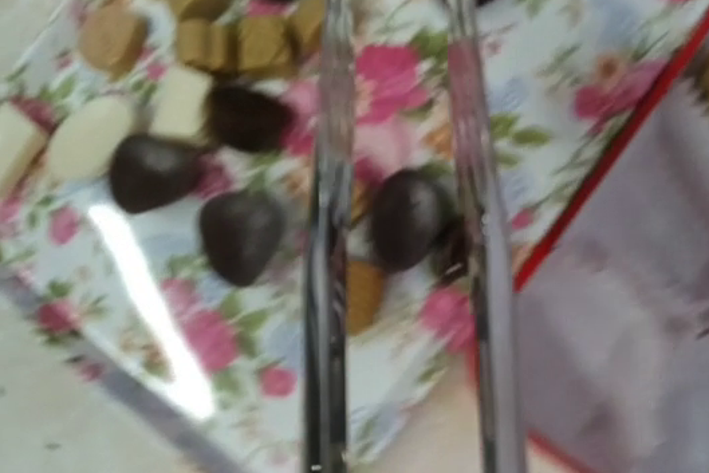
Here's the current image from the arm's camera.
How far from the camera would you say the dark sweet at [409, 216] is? About 226 mm from the camera.
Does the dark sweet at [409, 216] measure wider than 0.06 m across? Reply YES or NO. NO
